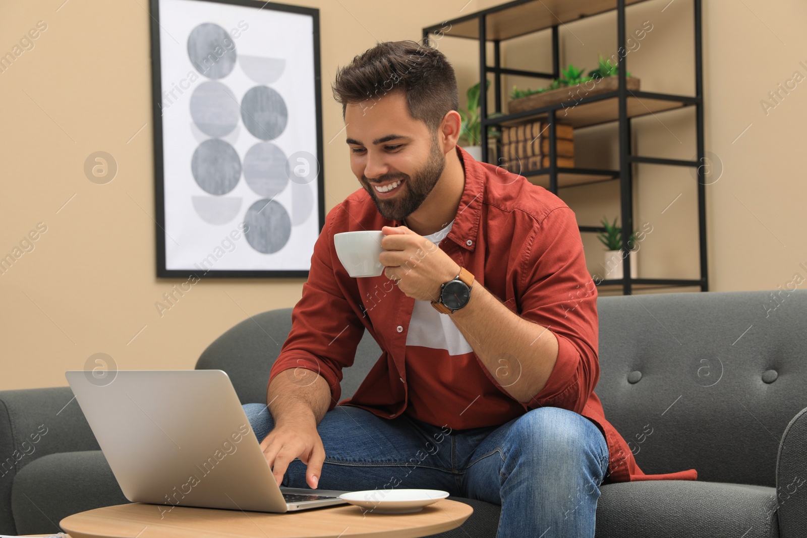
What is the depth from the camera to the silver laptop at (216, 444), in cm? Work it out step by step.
Edge pixels: (66, 374), (343, 503)
Actual size across the line of sight ~ 40.1 cm
Size in the image = sqrt((343 - 66)**2 + (503 - 374)**2) = 306 px
Focal length ~ 830 px
Depth = focal length * actual size / size in the image = 830 * 40.1 / 306 = 108.8 cm
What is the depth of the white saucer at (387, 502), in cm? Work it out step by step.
Edge pixels: (339, 496), (447, 496)
Actual size across the line of sight ~ 13.7 cm
Size in the image = 447 - 339 = 108 px
Depth = focal length * actual size / size in the image = 830 * 13.7 / 108 = 105.3 cm
